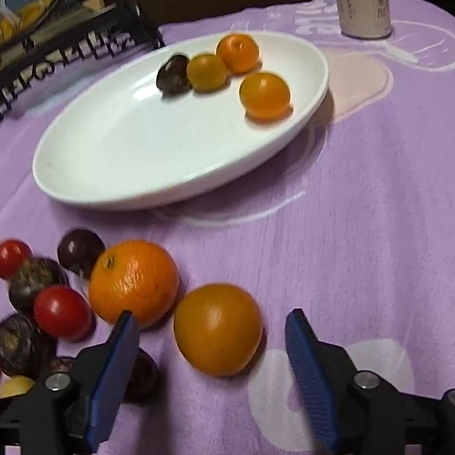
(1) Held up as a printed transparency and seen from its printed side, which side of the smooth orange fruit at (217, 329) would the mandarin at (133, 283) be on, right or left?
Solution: left
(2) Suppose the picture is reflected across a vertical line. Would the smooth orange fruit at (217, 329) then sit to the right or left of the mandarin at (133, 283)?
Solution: left
